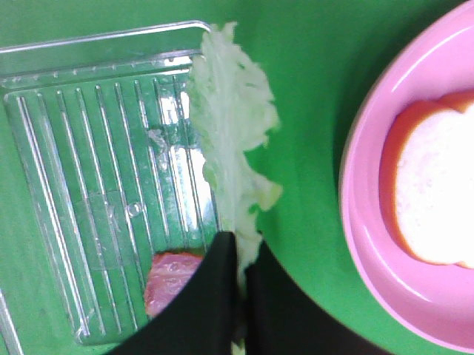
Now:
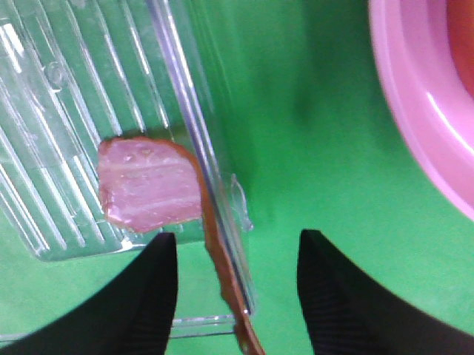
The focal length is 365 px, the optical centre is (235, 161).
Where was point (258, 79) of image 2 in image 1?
[268, 221]
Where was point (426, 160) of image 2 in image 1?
[370, 284]
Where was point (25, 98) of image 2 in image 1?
[107, 222]
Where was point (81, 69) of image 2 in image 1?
[153, 207]
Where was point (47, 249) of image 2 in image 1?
[88, 335]
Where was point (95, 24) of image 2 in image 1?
[170, 181]
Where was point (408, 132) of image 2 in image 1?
[360, 267]
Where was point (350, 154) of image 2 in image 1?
[322, 271]
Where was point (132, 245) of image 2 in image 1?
hidden
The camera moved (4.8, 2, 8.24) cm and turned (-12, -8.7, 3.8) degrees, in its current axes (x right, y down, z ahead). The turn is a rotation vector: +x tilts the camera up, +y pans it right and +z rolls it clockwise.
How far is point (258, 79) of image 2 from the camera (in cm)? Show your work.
Match in image 1: (268, 221)
Lens distortion: small
Without the rotation = (268, 221) rotated by (12, 8.7, -3.8) degrees = (326, 140)
Shift in x = 326 - 258 = 68 px
Pixels from centre = 326 - 235 = 91 px
Depth = (focal length × move right - pixels from centre × move ahead) / shift = (365 × 4.8 - 91 × 8.24) / 68 = (1752 - 749.84) / 68 = 1002.16 / 68 = 14.7 cm
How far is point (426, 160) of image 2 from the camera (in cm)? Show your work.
Match in image 1: (370, 284)
Lens distortion: small
Without the rotation = (370, 284) rotated by (12, 8.7, -3.8) degrees = (435, 198)
Shift in y = 198 - 160 = 38 px
Pixels from centre = 198 - 161 = 37 px
Depth = (focal length × move down - pixels from centre × move ahead) / shift = (365 × 2 - 37 × 8.24) / 38 = (730 - 304.88) / 38 = 425.12 / 38 = 11.2 cm
